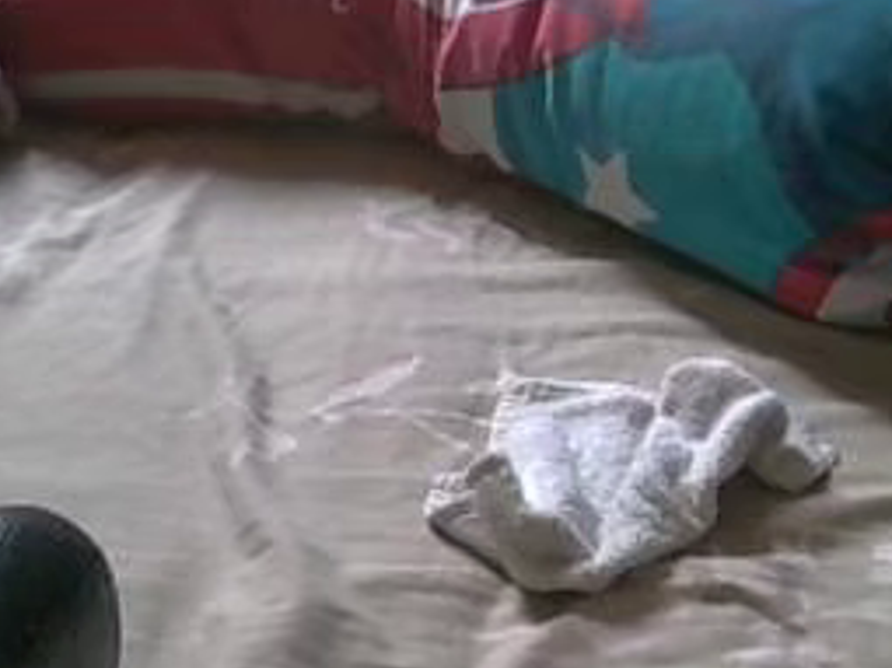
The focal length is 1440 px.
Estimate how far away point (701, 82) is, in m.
0.759
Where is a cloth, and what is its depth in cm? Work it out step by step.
Pixel: (620, 470)
Endpoints: (447, 537), (761, 384)
Apparent size = sqrt((761 - 447)^2 + (537 - 384)^2) = 349 px
Actual size ≈ 17.3 cm
Distance = focal length * actual size / apparent size = 1440 * 17.3 / 349 = 71.4 cm
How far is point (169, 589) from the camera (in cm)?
65.8
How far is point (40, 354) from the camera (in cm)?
83.9
